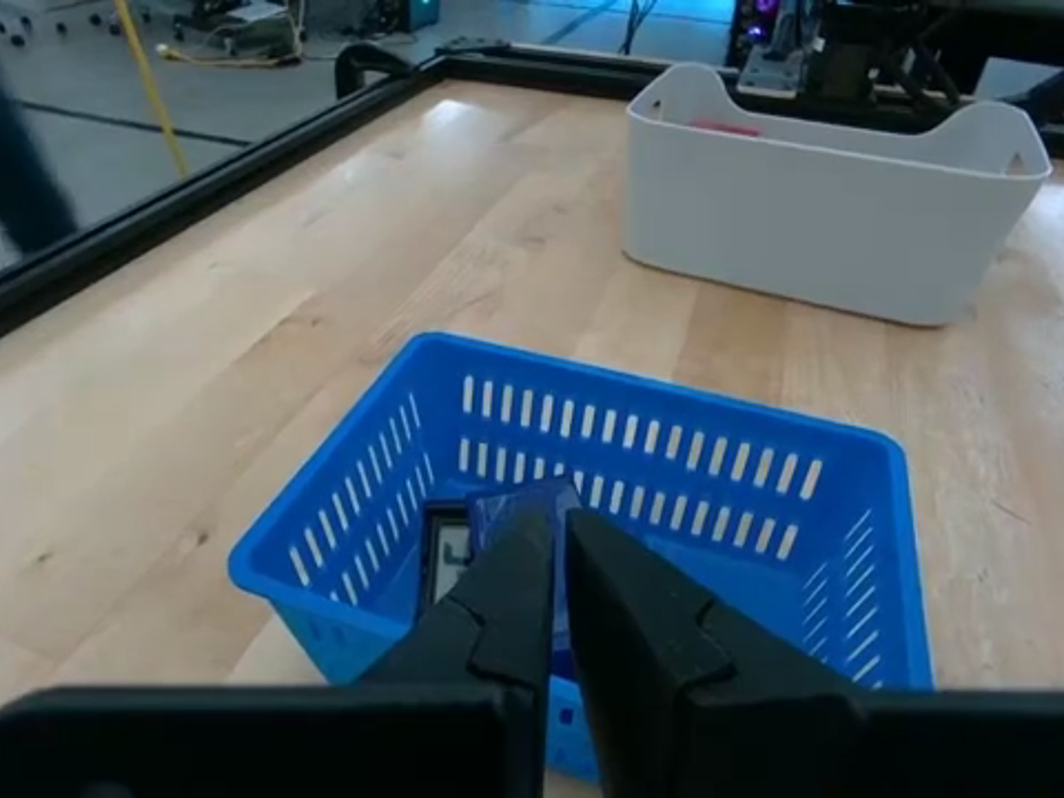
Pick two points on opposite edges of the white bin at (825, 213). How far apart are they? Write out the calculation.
Physical size ~ 17.6 cm
Opposite edges: (631, 172), (1016, 221)
Apparent size = sqrt((1016 - 631)**2 + (221 - 172)**2) = 388 px
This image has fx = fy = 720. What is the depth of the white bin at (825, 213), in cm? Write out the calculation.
Distance = focal length * physical size / apparent size = 720 * 17.6 / 388 = 32.7 cm
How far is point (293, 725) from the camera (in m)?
0.035
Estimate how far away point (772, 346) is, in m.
0.357
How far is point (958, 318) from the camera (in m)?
0.382
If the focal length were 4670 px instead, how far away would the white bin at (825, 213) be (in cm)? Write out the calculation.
Distance = focal length * physical size / apparent size = 4670 * 17.6 / 388 = 211.8 cm
